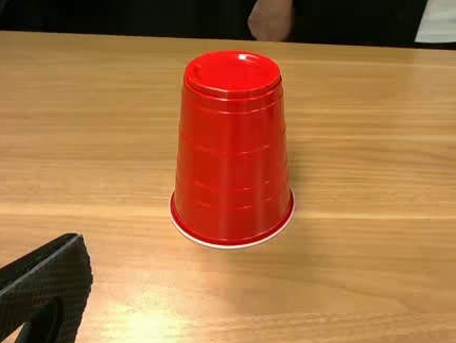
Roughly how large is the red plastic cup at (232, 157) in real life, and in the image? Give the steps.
Real size ~ 13.5 cm
Endpoints: (232, 51), (232, 246)
Apparent size = 246 - 51 = 195 px
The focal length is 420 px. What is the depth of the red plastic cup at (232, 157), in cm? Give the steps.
Distance from the camera = focal length * real size / apparent size = 420 * 13.5 / 195 = 29.1 cm
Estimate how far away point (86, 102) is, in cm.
43.6
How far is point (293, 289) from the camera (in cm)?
26.1
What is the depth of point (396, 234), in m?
0.31
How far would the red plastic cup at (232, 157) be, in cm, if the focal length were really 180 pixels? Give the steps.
Distance from the camera = focal length * real size / apparent size = 180 * 13.5 / 195 = 12.5 cm
